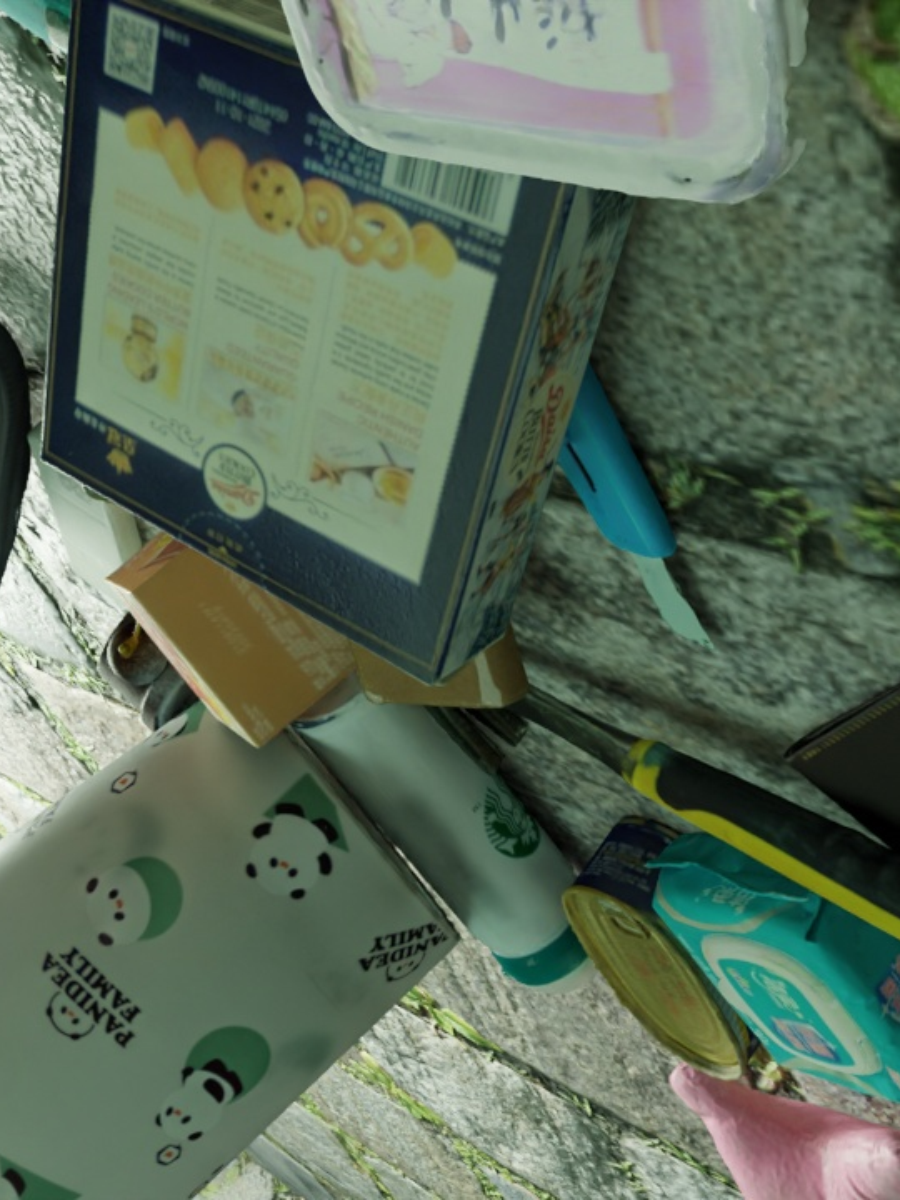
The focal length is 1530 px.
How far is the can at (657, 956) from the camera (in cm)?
74.3
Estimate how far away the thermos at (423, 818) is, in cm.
78.6
